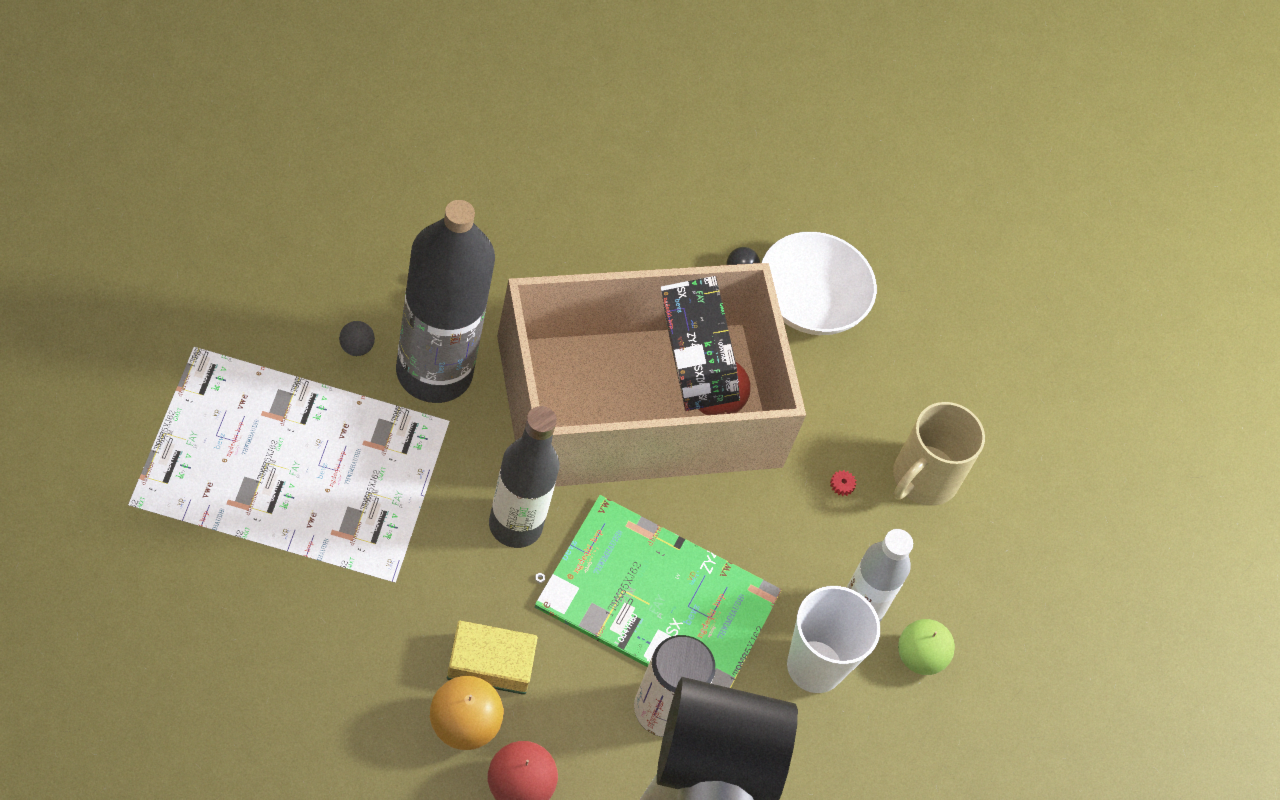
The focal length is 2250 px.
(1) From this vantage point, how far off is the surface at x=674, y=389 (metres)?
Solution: 2.59
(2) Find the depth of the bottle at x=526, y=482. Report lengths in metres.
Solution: 2.33
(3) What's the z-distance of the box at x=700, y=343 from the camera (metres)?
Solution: 2.46
